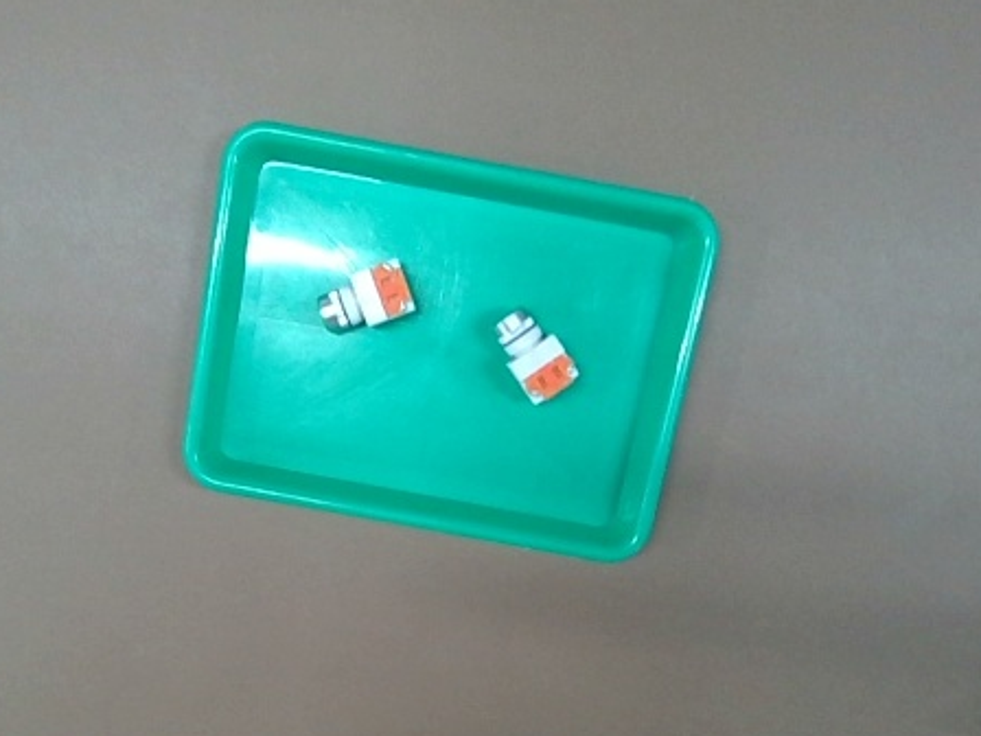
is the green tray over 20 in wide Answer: No
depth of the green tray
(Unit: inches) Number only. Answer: 24.1
